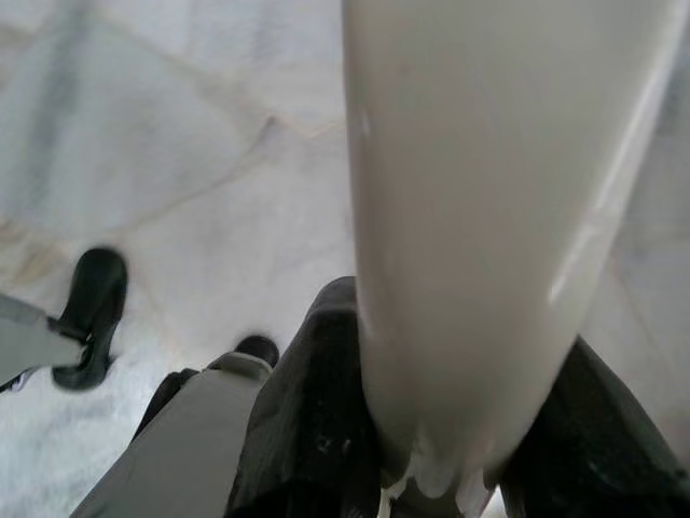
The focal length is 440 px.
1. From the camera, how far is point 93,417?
607 mm
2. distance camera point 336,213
636 mm
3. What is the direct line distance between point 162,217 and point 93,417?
294 mm
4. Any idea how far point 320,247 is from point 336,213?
55 mm
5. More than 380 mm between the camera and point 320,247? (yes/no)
yes
